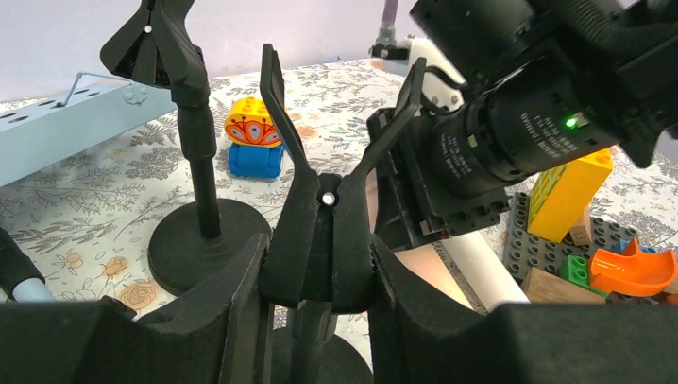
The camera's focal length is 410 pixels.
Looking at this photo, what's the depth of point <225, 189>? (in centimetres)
I'd estimate 42.8 centimetres.
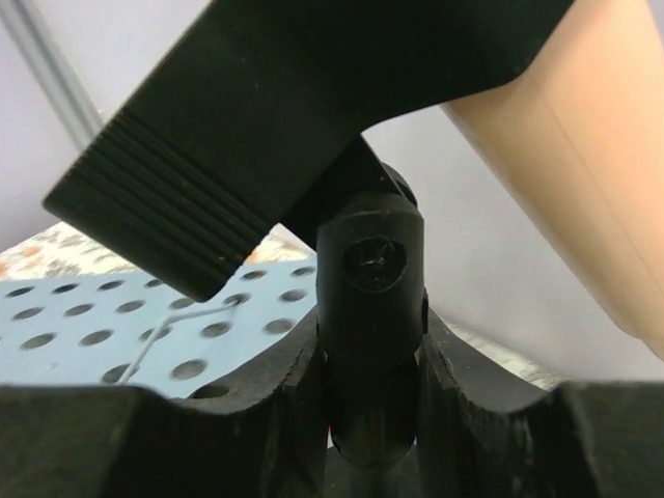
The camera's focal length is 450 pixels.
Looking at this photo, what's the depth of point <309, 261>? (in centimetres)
I'd estimate 39.5 centimetres.
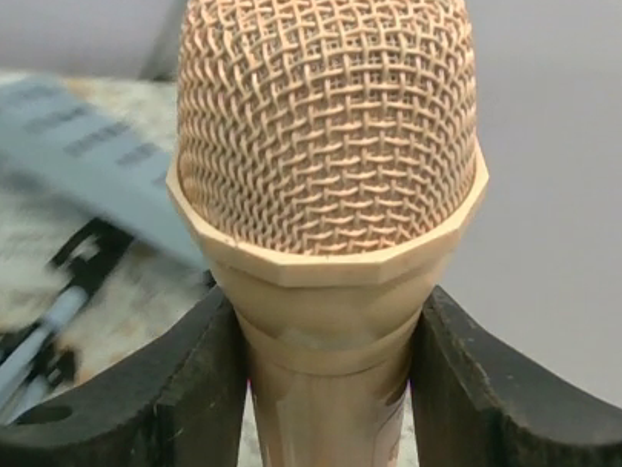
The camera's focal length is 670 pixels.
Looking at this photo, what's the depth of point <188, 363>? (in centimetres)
I'd estimate 9.4 centimetres.
